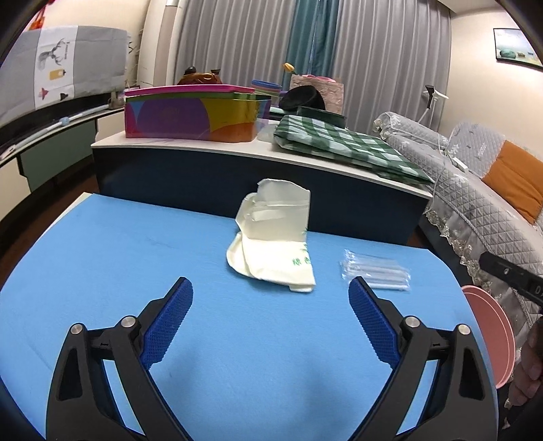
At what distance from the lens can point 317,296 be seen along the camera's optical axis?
209 millimetres

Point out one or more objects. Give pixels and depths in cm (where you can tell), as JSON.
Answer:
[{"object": "colourful box", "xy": [193, 114], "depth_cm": 25.5}, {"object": "green checked cloth", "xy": [342, 146], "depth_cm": 26.0}, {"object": "dark cabinet", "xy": [237, 176], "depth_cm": 26.5}, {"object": "blue table", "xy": [101, 258], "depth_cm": 19.2}, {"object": "pink bin", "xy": [488, 336]}, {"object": "crumpled cream paper wrapper", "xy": [276, 237], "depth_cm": 26.2}]

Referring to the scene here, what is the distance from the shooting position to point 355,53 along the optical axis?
1.391 meters

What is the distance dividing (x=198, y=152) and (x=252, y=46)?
1971mm

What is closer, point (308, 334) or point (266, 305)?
point (308, 334)

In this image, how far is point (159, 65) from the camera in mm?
1218

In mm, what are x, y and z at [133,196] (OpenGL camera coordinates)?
(-234, 43, -298)

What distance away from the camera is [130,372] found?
0.127 ft

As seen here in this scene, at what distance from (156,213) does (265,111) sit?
0.269 m

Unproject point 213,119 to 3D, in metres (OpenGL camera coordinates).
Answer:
(-0.081, 0.141, -0.259)

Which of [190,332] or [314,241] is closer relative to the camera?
[190,332]

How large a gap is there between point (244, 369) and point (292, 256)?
0.470ft

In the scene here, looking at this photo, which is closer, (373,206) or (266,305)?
(266,305)

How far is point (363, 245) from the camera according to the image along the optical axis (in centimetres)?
28.5

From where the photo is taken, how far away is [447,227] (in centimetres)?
65.2

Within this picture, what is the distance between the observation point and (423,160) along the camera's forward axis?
88.5 cm

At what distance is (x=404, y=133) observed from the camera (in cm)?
128.9

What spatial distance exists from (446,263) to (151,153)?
3.380 ft
